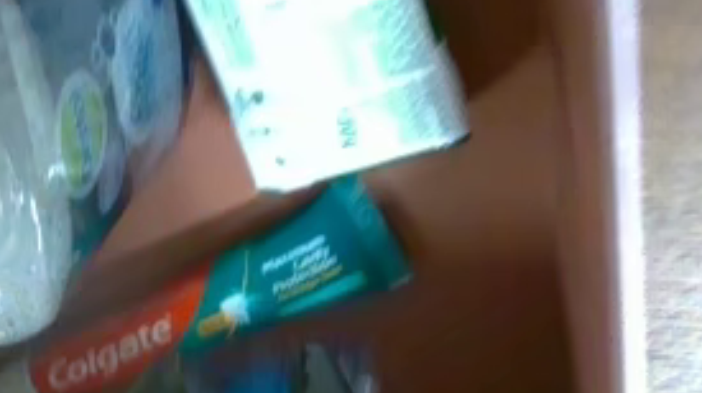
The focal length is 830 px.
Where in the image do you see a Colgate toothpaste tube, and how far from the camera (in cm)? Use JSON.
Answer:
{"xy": [202, 307], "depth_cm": 24.6}

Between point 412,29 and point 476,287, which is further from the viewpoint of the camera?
point 476,287

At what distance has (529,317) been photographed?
25.7cm

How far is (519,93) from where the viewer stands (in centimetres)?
22.8

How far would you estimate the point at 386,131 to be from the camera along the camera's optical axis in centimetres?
20.6

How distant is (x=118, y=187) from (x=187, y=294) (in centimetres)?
8.2

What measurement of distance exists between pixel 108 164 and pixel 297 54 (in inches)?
2.25

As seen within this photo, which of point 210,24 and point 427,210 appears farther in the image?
point 427,210

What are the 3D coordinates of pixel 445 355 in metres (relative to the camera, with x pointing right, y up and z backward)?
(0.027, -0.047, -0.265)

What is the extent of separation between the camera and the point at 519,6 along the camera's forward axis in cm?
21.8

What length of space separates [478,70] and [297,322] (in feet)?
0.303

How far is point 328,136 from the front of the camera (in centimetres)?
20.7

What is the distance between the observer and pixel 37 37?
13.5 cm

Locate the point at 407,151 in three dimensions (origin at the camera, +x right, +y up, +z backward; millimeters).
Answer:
(13, 11, -209)

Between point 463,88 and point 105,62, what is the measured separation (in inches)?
4.12

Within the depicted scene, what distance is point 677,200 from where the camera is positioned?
239 millimetres

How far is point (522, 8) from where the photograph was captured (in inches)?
8.58
